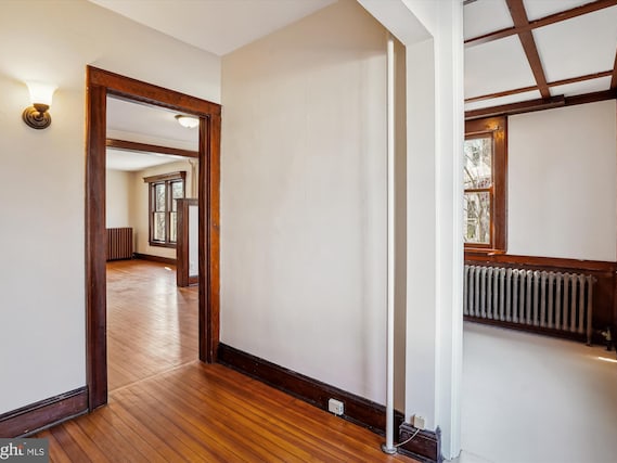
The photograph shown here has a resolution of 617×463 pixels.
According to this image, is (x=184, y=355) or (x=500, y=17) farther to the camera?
(x=184, y=355)

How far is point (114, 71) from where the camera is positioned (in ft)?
8.44

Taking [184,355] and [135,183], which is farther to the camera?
[135,183]

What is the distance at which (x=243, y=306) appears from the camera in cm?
302

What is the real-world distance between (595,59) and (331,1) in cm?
225

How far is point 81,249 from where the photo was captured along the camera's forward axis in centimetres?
240

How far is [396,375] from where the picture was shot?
2.08 m

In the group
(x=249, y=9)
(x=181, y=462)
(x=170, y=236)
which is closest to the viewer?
(x=181, y=462)

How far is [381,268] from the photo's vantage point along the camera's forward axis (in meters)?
2.11

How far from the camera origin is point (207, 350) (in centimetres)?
320

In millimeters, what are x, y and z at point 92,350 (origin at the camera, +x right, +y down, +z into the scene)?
(-1449, 803, 2448)

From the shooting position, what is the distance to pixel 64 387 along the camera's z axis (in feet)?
7.66

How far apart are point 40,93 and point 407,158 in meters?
2.19

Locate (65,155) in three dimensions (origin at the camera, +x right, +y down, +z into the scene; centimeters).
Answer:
(-155, -48, 233)

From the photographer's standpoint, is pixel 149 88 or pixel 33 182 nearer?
pixel 33 182

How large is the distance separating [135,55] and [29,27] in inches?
24.7

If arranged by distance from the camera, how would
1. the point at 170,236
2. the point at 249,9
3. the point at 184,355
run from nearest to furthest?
1. the point at 249,9
2. the point at 184,355
3. the point at 170,236

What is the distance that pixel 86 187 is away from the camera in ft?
7.91

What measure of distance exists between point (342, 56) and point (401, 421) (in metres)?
2.26

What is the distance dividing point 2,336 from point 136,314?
2816 mm

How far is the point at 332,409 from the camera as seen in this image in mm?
2328

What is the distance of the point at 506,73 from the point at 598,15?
0.94 meters

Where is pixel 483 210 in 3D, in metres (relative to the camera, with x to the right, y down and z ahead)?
(2.20, -0.26, 4.40)
